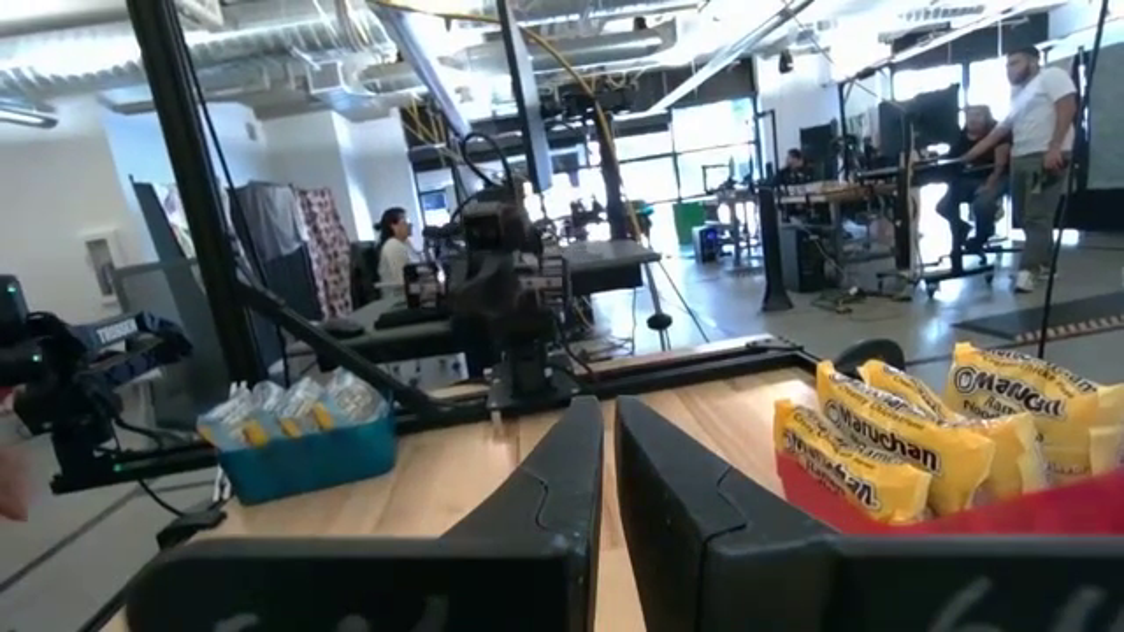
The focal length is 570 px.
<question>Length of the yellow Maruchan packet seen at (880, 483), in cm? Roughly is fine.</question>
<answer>11cm</answer>
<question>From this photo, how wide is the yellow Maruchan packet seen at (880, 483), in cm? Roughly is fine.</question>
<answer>3cm</answer>
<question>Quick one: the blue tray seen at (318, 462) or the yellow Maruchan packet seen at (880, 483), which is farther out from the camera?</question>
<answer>the blue tray</answer>
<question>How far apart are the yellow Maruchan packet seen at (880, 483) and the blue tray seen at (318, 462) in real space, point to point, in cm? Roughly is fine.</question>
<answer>54cm</answer>
